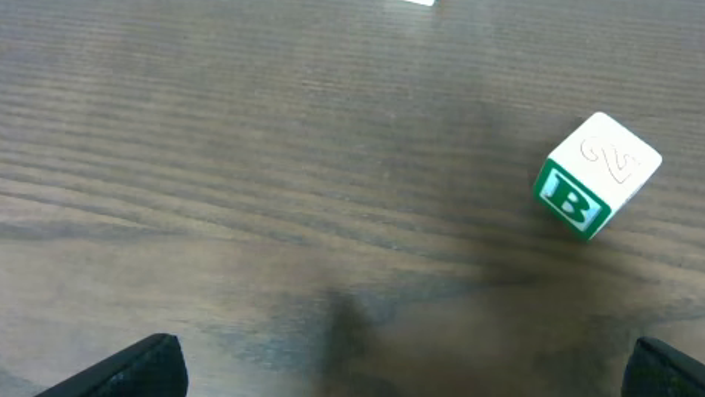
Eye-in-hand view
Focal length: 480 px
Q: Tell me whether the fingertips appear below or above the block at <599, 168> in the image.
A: The fingertips appear below the block at <599, 168> in the image.
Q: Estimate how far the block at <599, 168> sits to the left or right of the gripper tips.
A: 72 millimetres to the right.
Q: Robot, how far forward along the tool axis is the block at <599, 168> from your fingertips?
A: 87 millimetres ahead.
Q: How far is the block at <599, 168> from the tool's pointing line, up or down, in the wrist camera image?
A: Shift 4 millimetres up to line up.
